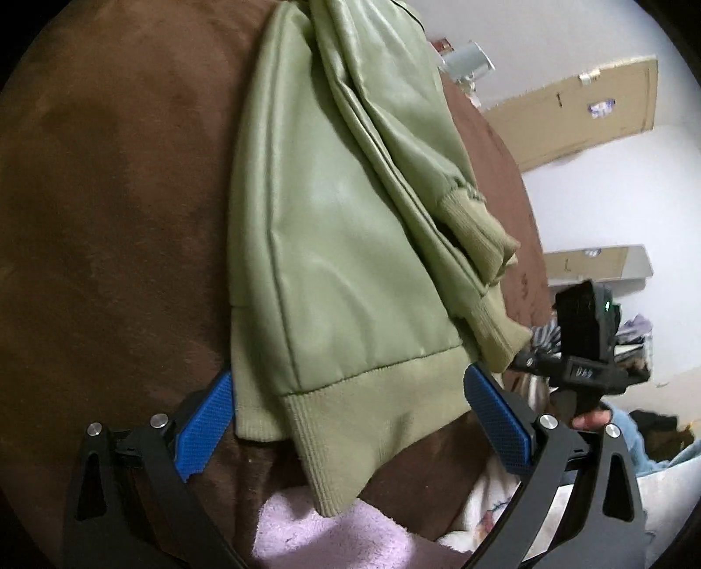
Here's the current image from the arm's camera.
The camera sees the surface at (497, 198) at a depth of 441 millimetres.
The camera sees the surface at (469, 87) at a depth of 1006 millimetres.
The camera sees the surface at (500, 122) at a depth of 1551 millimetres.
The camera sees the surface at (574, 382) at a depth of 150 millimetres.
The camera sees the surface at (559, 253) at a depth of 1871 millimetres.
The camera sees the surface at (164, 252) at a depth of 96 millimetres.
